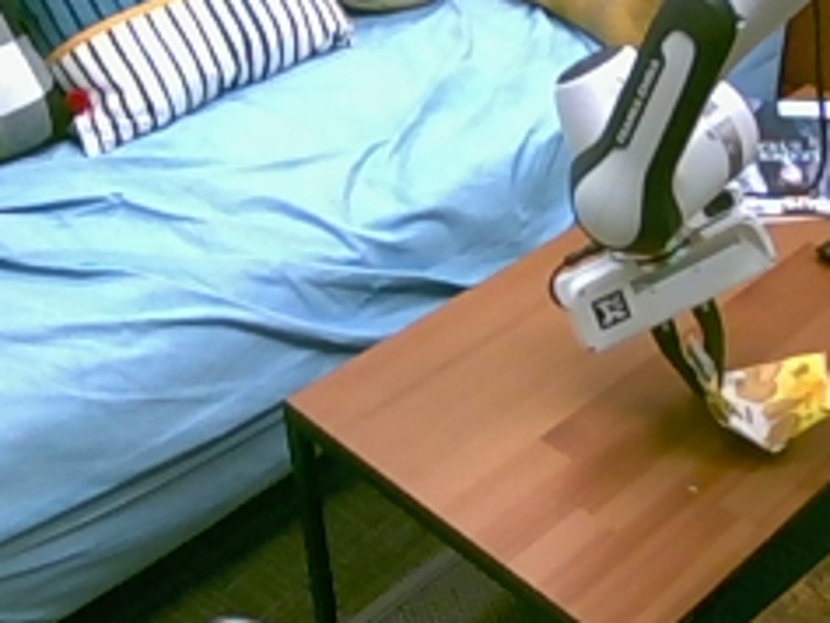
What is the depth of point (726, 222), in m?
1.251
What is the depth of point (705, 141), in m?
1.107
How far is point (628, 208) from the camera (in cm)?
106.9
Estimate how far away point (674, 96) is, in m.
1.005
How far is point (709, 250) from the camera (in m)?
1.269
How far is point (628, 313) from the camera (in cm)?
126.3
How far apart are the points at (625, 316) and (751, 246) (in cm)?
13.3
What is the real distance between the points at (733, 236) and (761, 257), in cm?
3.5
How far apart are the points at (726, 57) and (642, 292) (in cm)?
33.7
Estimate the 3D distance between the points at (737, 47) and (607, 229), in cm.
19.1
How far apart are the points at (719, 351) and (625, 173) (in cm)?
31.3
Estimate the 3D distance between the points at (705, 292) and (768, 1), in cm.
38.1
